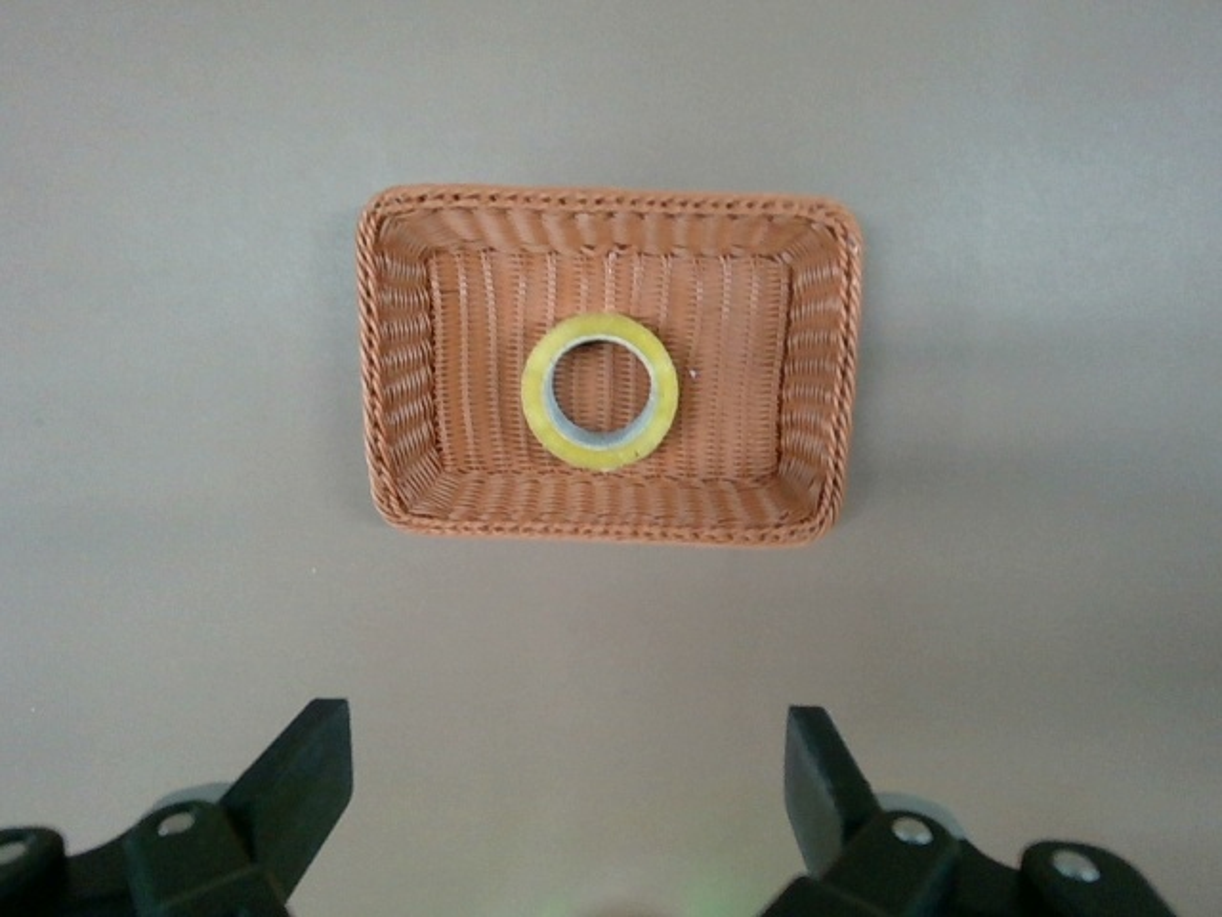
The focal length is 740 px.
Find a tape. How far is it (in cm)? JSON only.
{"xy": [535, 398], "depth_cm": 54.1}
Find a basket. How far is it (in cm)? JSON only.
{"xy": [602, 197], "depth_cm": 49.7}
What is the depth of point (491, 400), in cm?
58.5
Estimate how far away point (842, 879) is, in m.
0.092
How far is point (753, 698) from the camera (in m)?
0.639
